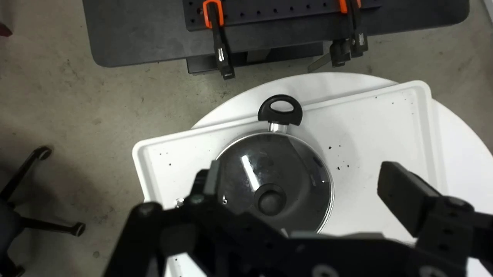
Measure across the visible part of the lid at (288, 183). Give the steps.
True span ≈ 23.8 cm
Opposite edges: (218, 156), (331, 201)
Span in pixels = √((331 - 218)² + (201 - 156)²) = 122 px
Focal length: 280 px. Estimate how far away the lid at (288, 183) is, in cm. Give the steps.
Depth = focal length × true span / span in pixels = 280 × 23.8 / 122 = 54.6 cm
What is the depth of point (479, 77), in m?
1.392
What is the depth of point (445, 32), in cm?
136.2
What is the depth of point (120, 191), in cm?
166.8
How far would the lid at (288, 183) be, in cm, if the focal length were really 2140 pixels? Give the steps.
Depth = focal length × true span / span in pixels = 2140 × 23.8 / 122 = 417.5 cm
